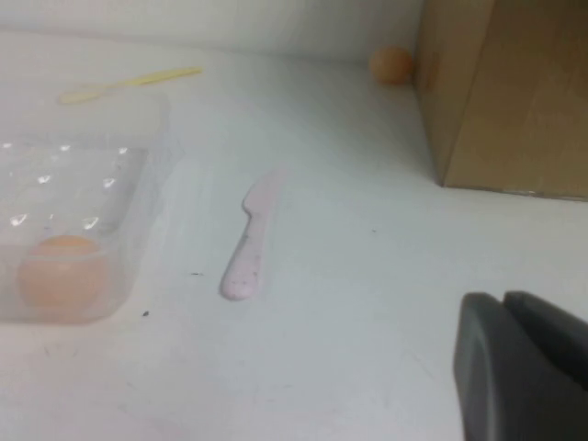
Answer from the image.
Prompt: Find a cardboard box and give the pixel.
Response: [505, 93]

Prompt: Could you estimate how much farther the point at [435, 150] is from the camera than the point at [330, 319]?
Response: Approximately 16.2 cm.

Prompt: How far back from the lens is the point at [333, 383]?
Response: It's roughly 30.9 cm from the lens.

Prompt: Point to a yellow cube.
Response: This image doesn't seem to have a yellow cube in it.

